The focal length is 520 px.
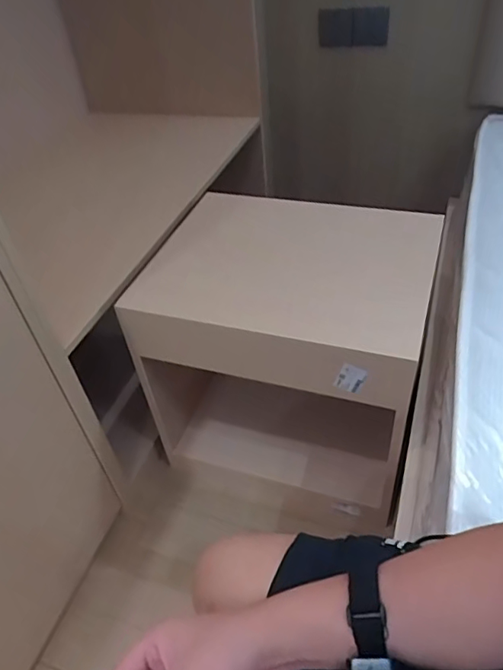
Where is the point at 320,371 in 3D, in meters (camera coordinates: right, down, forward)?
(0.112, 0.059, 0.836)

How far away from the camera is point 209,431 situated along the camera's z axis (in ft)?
3.820

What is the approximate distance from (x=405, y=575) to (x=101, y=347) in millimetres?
1226

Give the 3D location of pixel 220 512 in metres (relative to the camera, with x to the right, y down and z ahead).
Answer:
(-0.069, 0.396, 1.153)

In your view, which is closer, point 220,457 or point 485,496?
point 485,496

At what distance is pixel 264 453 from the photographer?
3.792 ft

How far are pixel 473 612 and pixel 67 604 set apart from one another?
914 mm

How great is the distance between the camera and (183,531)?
3.700ft

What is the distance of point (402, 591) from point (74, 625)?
856 millimetres

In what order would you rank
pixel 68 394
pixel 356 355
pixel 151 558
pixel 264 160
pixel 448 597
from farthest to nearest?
pixel 264 160
pixel 151 558
pixel 68 394
pixel 356 355
pixel 448 597

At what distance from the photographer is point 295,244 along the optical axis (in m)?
1.200

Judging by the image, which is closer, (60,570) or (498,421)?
(498,421)

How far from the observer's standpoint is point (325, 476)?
1107 mm

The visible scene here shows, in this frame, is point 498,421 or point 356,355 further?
point 356,355

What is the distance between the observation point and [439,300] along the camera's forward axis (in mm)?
1037

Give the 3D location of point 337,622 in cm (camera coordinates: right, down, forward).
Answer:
(6.3, 21.2, 38.0)

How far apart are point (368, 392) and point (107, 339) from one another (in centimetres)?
86.7

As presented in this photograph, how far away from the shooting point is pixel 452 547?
0.386m

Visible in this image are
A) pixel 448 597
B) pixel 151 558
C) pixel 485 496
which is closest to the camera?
pixel 448 597

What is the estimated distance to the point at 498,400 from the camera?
0.689 metres

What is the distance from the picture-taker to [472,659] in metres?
0.362

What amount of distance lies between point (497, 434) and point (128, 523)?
2.670 ft

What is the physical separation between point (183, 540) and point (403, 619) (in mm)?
823
